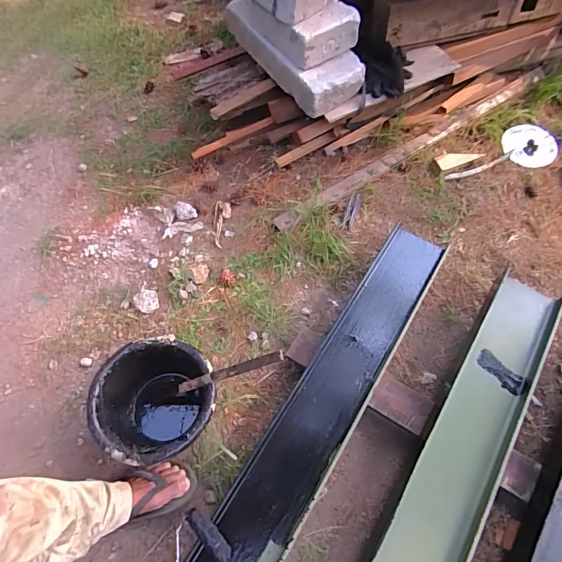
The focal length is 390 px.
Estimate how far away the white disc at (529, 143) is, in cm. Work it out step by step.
Endpoints: (500, 145), (558, 145)
Real size ≈ 20.7 cm
Size in pixels = 558 − 500 = 58 px
Depth = focal length × real size ÷ size in pixels = 390 × 20.7 ÷ 58 = 139.2 cm
